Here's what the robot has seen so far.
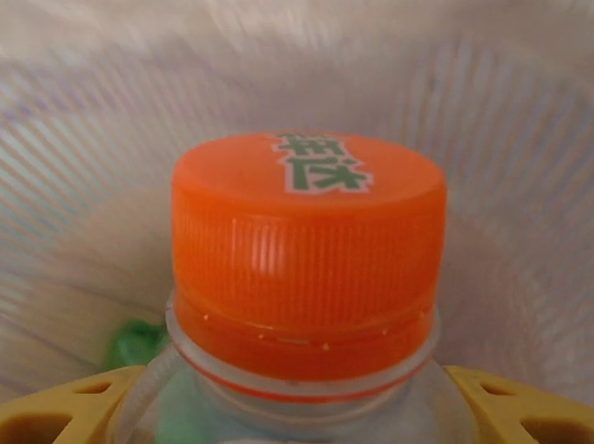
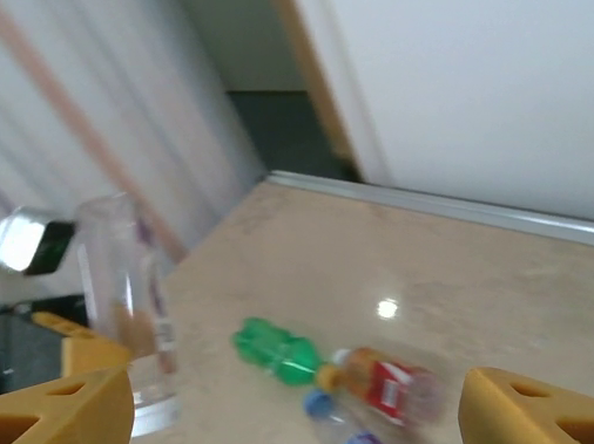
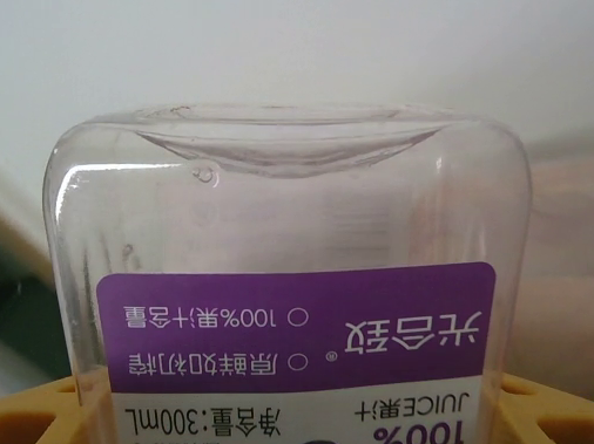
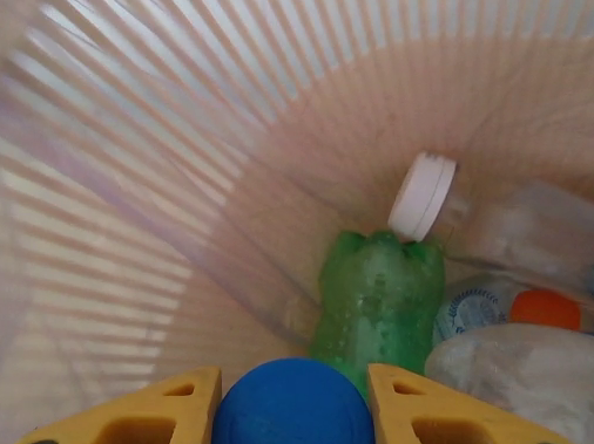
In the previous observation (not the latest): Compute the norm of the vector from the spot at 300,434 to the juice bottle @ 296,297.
2.0 cm

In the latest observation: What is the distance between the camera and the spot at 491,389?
12.8 cm

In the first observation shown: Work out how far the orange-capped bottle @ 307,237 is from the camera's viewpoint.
5.8 cm

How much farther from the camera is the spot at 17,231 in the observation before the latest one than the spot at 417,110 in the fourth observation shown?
50.9 cm

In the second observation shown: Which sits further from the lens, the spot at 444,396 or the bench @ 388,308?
The bench @ 388,308

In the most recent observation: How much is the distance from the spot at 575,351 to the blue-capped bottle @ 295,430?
9.9 cm

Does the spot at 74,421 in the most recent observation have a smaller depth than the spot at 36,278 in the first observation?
Yes

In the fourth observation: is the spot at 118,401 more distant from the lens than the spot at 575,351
No

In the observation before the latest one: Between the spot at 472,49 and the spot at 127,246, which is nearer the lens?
The spot at 127,246

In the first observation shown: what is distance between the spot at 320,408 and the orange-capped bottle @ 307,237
2.7 cm

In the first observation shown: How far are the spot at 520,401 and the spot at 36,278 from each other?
20.6 cm

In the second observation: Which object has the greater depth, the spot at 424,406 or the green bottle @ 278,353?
The green bottle @ 278,353

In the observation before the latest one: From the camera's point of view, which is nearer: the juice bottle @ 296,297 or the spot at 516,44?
The juice bottle @ 296,297

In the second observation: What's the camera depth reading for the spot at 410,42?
65.9 cm

